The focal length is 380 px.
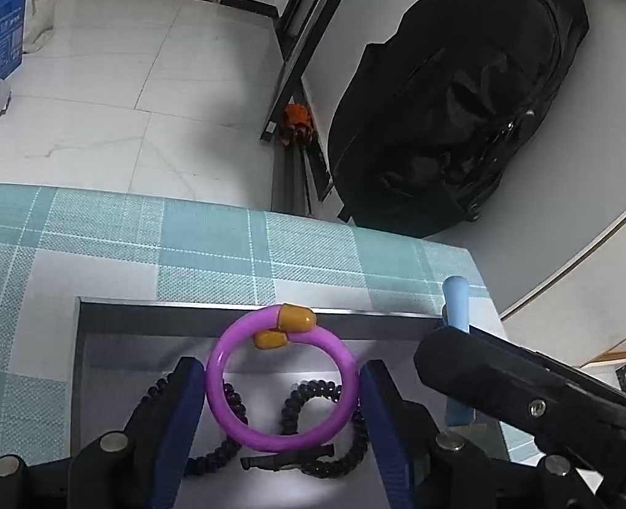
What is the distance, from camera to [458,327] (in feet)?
0.356

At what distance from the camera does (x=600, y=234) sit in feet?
1.105

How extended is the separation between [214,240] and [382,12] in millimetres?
907

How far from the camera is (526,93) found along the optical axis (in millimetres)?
334

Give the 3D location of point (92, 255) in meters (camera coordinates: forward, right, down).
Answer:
(0.185, -0.122, -0.001)

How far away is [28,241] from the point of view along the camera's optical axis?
16.9 cm

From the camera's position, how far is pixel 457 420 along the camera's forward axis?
4.34 inches

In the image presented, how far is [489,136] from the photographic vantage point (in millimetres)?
389

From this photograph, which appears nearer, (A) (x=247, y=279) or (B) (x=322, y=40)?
(A) (x=247, y=279)

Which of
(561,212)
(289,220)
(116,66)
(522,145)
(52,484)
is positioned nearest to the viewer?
(52,484)

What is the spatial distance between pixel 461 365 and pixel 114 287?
169mm

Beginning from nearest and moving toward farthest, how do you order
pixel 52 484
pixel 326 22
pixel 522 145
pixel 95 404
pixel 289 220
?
pixel 52 484 → pixel 95 404 → pixel 289 220 → pixel 522 145 → pixel 326 22

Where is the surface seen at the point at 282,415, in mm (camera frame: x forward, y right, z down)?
(174, -14, 79)

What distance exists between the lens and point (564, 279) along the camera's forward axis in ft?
1.341

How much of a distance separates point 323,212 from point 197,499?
0.779 m

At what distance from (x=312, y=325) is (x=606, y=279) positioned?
21.48 inches

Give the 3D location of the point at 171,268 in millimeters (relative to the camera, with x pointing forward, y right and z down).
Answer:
(205, -80, 7)

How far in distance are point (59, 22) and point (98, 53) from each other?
402 mm

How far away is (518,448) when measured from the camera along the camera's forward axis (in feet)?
0.747

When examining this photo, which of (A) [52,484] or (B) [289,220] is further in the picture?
(B) [289,220]

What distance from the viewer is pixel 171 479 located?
7.0cm

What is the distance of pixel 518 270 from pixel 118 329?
463mm

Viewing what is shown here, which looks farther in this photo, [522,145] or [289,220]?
[522,145]
